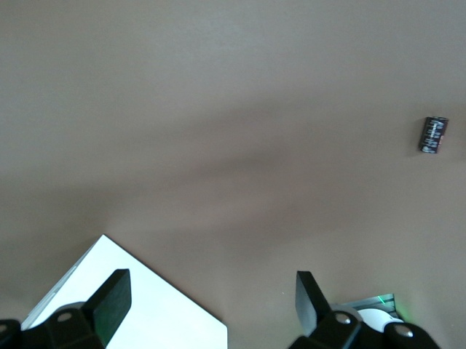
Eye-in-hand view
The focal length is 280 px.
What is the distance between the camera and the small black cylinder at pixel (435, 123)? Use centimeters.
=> 48.0 centimeters
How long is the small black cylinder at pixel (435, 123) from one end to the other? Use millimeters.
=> 61 millimeters
